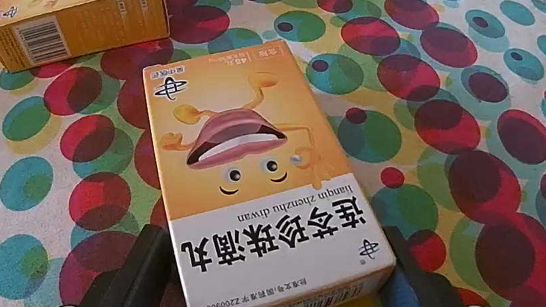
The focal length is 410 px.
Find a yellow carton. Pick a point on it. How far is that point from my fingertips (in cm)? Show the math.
Where the fingertips would meet: pixel (273, 243), depth: about 12.9 cm
Yellow carton: pixel (277, 236), depth: about 9.5 cm
Forward = object depth - fingertip depth = 9.5 - 12.9 = -3.4 cm
Right of the fingertips: about 0.0 cm
Down from the fingertips: about -1.1 cm
Straight-line distance = sqrt(forward^2 + right^2 + down^2) = sqrt((-3.4)^2 + 0.0^2 + (-1.1)^2) = 3.6 cm
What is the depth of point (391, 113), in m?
0.16
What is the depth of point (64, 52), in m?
0.17
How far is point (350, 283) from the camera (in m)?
0.09
